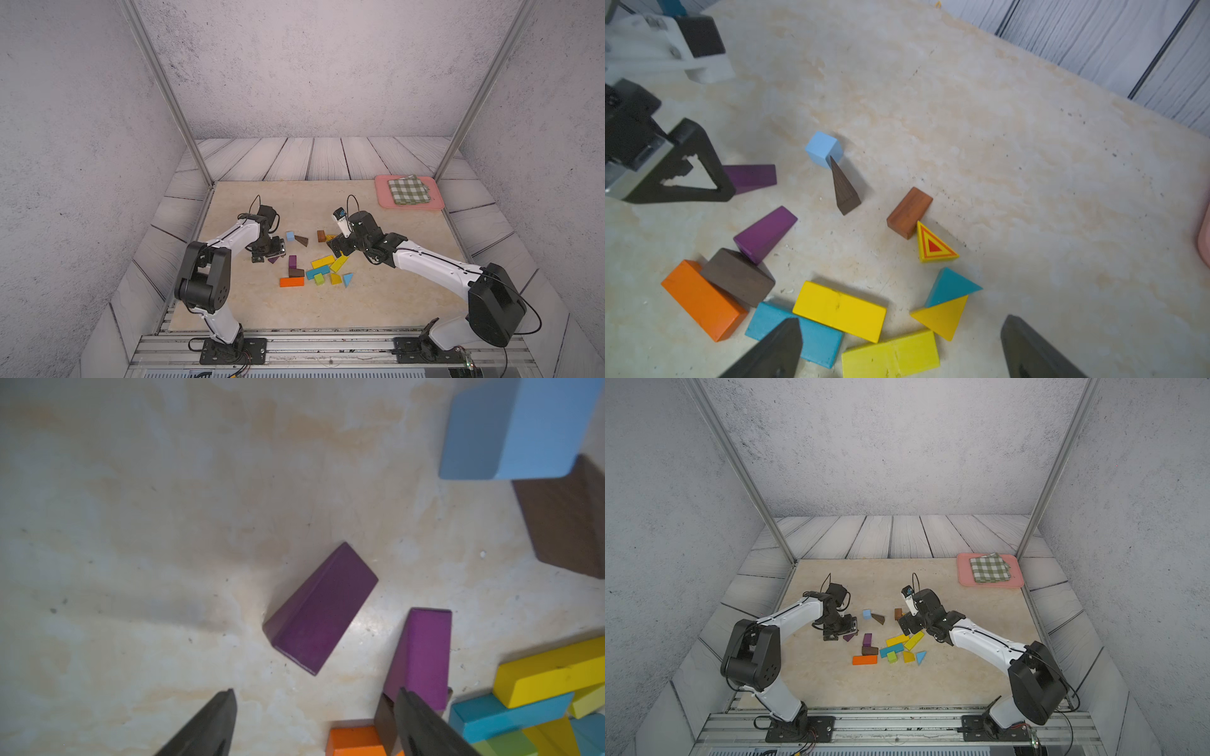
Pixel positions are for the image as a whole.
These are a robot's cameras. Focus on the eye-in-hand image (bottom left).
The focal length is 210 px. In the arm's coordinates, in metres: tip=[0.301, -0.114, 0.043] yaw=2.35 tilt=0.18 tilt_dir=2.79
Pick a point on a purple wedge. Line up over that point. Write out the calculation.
Purple wedge: at (322, 610)
Spot straight below the gripper: (306, 679)
Offset right in the image: about 0.009 m
Offset up in the image: about 0.030 m
Image right, in the arm's axes = (cos(yaw), sin(yaw)) = (cos(2.35), sin(2.35)) = (-0.703, 0.711)
Image up, in the arm's axes = (-sin(yaw), cos(yaw)) = (-0.711, -0.703)
Move = offset right * image right + offset up * image up = 0.009 * (-0.703, 0.711) + 0.030 * (-0.711, -0.703) = (-0.028, -0.015) m
New position = tip + move = (0.301, -0.114) + (-0.028, -0.015) = (0.273, -0.129) m
Length of the move = sqrt((-0.028)^2 + (-0.015)^2) = 0.032 m
Lined up to begin with (within 0.02 m)? 0.032 >= 0.02, so no
